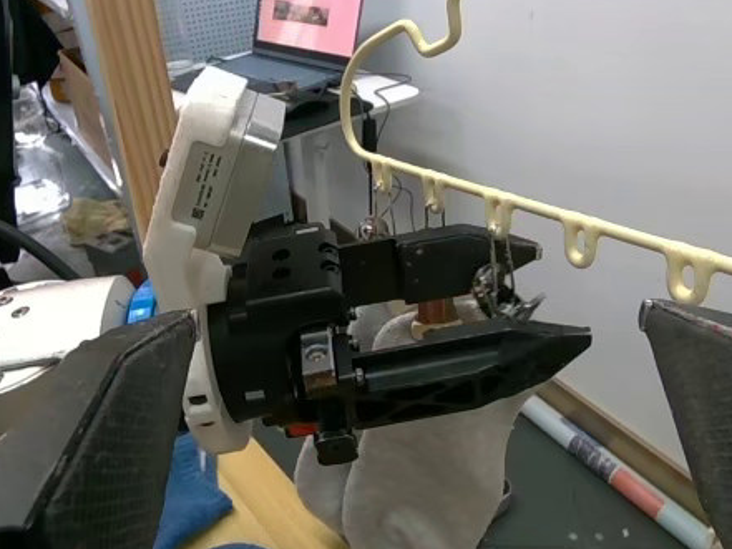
[request] What is the depth value of the spot at pixel (281,514)?
A. 22.7 in
B. 15.7 in
C. 32.8 in
[reply] B
[request] How far away does the spot at pixel (590,465) sit from the point where this was shot?
A. 140.8 in
B. 81.3 in
C. 47.0 in
[reply] C
[request] Determine whether the spot at pixel (143,498) is positioned farther from the camera than the spot at pixel (271,125).
A. No
B. Yes
[reply] A
[request] Which is nearer in depth, the spot at pixel (326,367) or the spot at pixel (412,302)?
A. the spot at pixel (326,367)
B. the spot at pixel (412,302)
[reply] A
[request] Please tell me the depth of the spot at pixel (372,422) as seen from the camera.
A. 7.2 in
B. 3.5 in
C. 1.7 in
[reply] A
[request] Could you tell me how far apart the spot at pixel (281,514) and the spot at pixel (326,367) really are?
A. 1.2 in
B. 2.4 in
C. 5.0 in
D. 10.3 in
[reply] D
